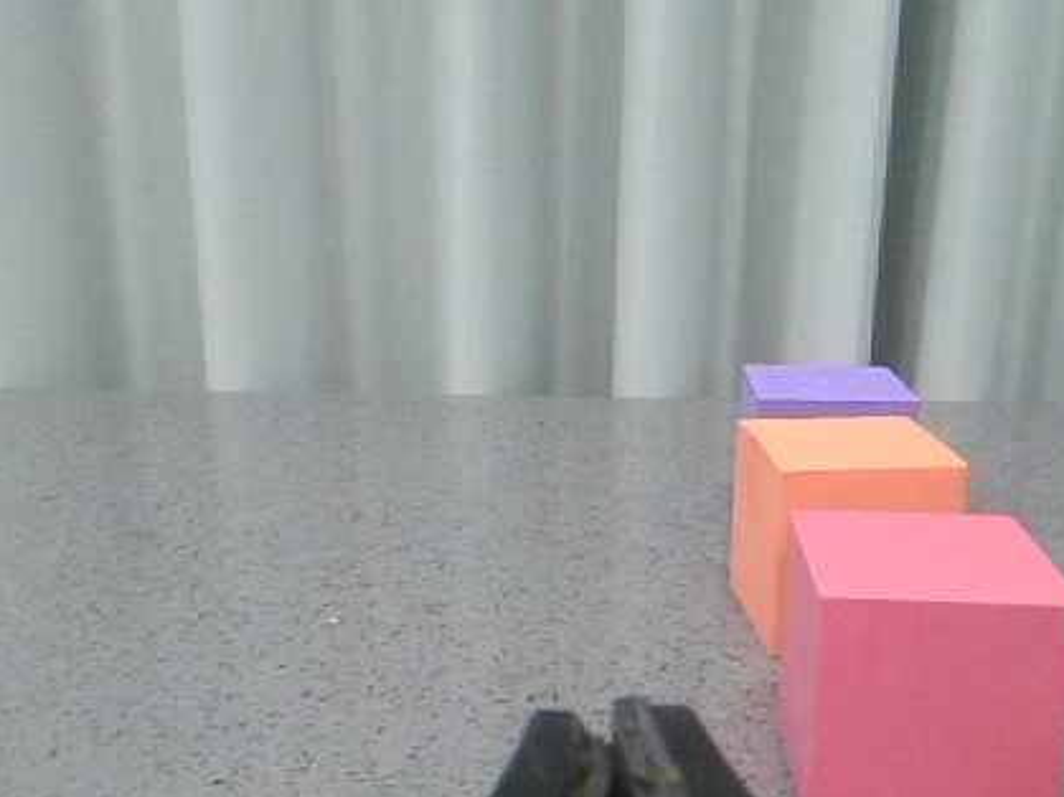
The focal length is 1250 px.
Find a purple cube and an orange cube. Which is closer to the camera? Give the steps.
Purple cube: at (775, 392), depth ≈ 46.9 cm
Orange cube: at (862, 460), depth ≈ 38.4 cm
Depths: 38.4 < 46.9
Answer: orange cube
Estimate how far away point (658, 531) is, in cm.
49.8
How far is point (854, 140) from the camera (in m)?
0.647
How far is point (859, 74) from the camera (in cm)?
63.6
